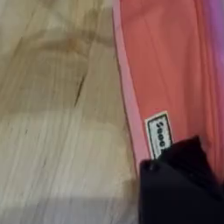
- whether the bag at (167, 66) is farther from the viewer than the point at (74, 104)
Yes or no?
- no
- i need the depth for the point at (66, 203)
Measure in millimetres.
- approximately 246 mm
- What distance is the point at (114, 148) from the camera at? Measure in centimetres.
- approximately 26.3 cm
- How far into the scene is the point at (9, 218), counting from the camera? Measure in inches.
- approximately 9.6 in
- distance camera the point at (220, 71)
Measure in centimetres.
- approximately 17.3 cm
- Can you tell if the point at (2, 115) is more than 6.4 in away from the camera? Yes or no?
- yes
